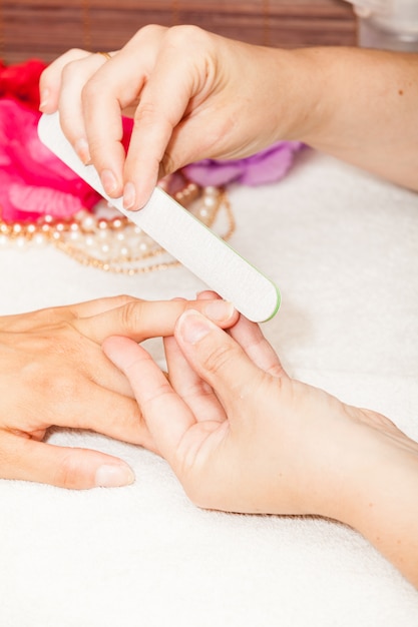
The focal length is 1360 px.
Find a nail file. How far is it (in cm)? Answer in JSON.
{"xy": [180, 236], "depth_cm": 72.5}
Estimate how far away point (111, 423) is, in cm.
74.6
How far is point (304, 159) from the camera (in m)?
1.023
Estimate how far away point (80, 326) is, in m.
0.787
